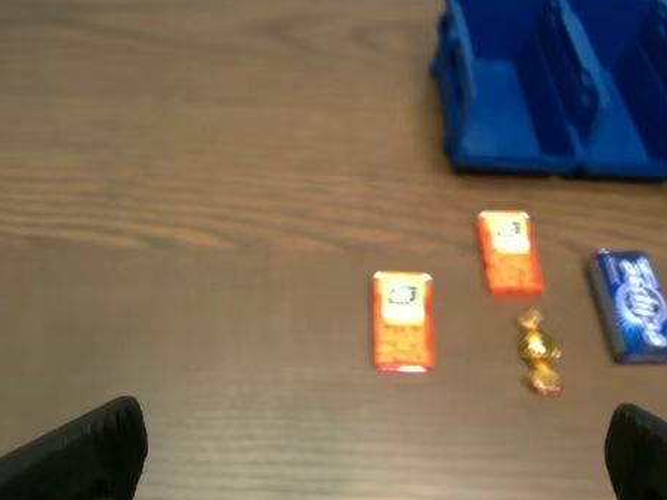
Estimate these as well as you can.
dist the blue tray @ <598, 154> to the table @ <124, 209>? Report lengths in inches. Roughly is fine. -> 14
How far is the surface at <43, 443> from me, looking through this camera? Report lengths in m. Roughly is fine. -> 0.08
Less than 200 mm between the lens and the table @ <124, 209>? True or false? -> False.
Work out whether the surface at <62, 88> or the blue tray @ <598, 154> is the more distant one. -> surface at <62, 88>
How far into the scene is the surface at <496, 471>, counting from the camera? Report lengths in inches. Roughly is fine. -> 11
